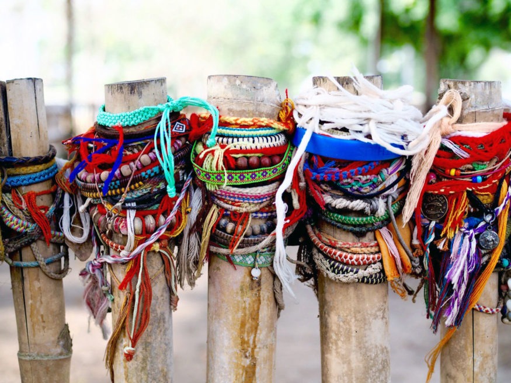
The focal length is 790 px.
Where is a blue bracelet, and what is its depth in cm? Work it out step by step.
Position in the image: (343, 148)
Edges: (292, 138), (400, 156)
Size in the image = √((400 − 292)² + (156 − 138)²) = 109 px
True size ≈ 8.1 cm
Depth = focal length × true size ÷ size in the image = 790 × 8.1 ÷ 109 = 58.7 cm
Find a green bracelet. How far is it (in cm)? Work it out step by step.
Position in the image: (362, 218)
Edges: (323, 215), (402, 207)
Size in the image = √((402 − 323)² + (215 − 207)²) = 79 px
True size ≈ 6.0 cm
Depth = focal length × true size ÷ size in the image = 790 × 6.0 ÷ 79 = 60.0 cm
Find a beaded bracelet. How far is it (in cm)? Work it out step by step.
Position in the image: (243, 174)
Edges: (198, 178), (286, 167)
Size in the image = √((286 − 198)² + (178 − 167)²) = 89 px
True size ≈ 6.5 cm
Depth = focal length × true size ÷ size in the image = 790 × 6.5 ÷ 89 = 57.7 cm
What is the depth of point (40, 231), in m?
0.640
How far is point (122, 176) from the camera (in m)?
0.575
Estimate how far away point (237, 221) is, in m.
0.592
